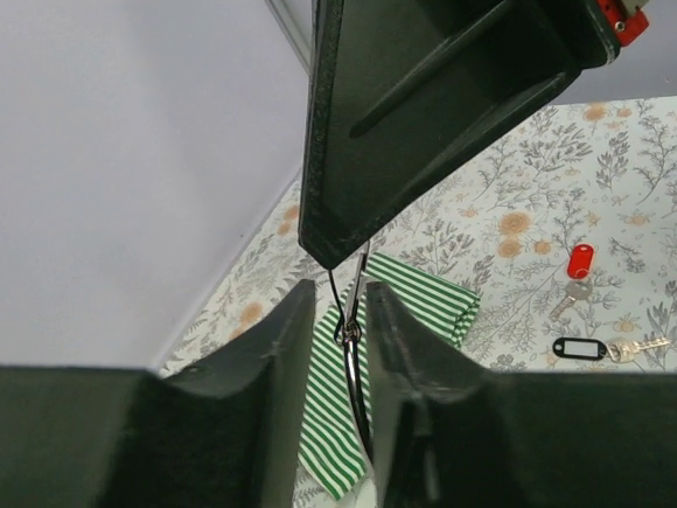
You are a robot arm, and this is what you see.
Input: How far must the end effector move forward until its tips are level with the striped cloth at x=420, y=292? Answer in inches. No need to be exact. Leave out the unit.
Output: 9
Input: How far must the end effector move forward until its tips are level with the red-tagged key? Answer in inches. No need to be exact. Leave out the unit.
Output: 9
Input: Is the gripper more to the left than the striped cloth is?
Output: yes
Input: Could you work out how far sideways the hand must move to line up with the red-tagged key? Answer in inches. No need to be exact.
Output: right 10
